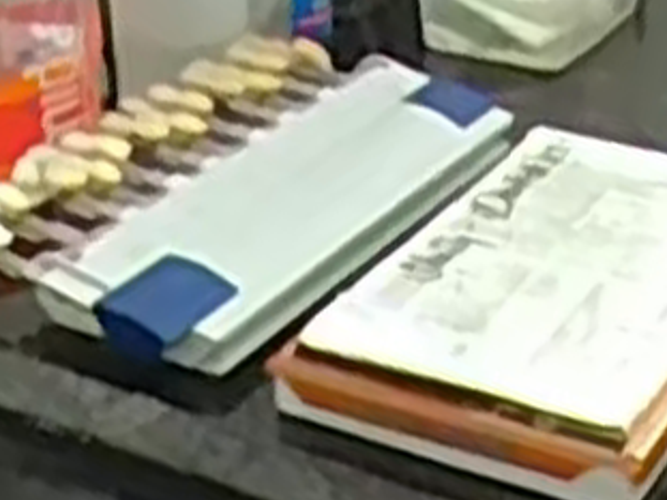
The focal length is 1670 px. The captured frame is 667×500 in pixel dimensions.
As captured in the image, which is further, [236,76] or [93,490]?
[236,76]

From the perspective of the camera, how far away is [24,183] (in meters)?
0.473

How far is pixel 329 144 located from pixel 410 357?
14.1 cm

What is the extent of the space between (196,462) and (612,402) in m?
0.107

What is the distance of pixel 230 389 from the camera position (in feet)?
1.409

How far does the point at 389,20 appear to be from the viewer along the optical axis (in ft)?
2.367

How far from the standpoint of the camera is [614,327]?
402mm

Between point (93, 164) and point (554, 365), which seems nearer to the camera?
point (554, 365)

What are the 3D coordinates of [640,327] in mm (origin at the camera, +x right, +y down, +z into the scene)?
(75, 19, 401)

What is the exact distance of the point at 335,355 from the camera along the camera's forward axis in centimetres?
39.7

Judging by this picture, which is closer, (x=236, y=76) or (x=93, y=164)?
(x=93, y=164)

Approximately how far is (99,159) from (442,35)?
0.191 meters

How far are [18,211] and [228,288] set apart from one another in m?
0.063

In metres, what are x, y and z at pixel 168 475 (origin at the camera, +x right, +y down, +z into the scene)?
(-0.042, 0.057, 0.423)

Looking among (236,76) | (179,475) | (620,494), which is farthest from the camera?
(236,76)

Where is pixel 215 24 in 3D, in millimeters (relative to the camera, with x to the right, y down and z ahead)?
(-40, -77, 590)

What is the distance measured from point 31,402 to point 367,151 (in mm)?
138

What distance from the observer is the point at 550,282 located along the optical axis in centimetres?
41.9

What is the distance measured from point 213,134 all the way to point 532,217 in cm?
10.7

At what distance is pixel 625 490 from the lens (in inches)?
14.33

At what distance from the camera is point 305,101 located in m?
0.536

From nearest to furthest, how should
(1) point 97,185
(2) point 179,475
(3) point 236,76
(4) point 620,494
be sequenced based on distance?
(4) point 620,494, (2) point 179,475, (1) point 97,185, (3) point 236,76

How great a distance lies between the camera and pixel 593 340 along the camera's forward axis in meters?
0.399
